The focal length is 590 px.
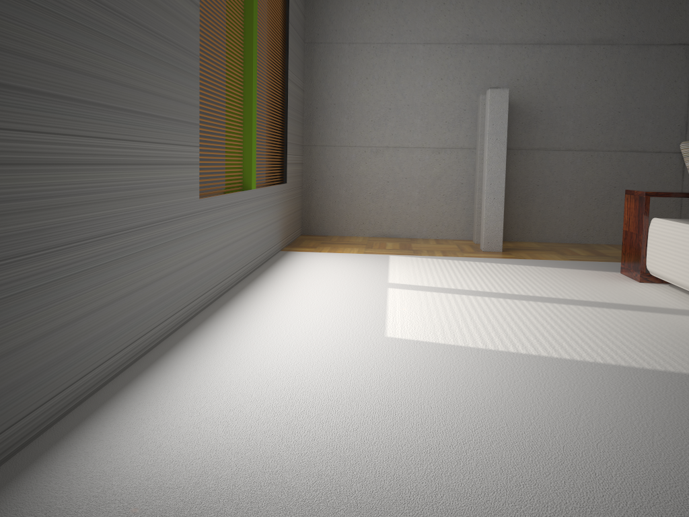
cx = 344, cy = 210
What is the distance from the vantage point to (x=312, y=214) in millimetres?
7270

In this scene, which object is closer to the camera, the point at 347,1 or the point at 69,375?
the point at 69,375

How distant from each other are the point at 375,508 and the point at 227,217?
8.87ft

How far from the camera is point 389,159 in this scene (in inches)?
281

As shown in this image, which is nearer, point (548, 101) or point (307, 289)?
point (307, 289)

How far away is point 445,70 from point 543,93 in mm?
1171

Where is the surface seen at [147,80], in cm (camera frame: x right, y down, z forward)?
(-88, -58, 264)

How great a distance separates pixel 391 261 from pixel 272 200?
1228 mm

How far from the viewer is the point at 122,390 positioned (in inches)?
90.0

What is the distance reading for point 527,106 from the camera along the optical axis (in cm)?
696

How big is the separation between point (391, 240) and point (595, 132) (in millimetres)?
2679

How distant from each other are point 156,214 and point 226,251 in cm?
123

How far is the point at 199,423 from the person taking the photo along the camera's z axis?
2009 millimetres

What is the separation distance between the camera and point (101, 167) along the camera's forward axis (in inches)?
88.7

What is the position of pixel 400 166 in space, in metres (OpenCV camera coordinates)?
(0.67, -0.53, 7.14)

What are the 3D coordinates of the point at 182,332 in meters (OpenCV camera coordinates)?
(-0.83, 0.63, 3.06)

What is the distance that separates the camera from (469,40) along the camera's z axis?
6960mm

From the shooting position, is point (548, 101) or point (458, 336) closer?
point (458, 336)

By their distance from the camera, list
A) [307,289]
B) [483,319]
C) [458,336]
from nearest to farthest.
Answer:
1. [458,336]
2. [483,319]
3. [307,289]

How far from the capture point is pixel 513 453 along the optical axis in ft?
6.06

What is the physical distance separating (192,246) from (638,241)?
3478mm

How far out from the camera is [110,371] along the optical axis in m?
2.37

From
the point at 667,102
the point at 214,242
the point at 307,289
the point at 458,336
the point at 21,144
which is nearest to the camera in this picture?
the point at 21,144
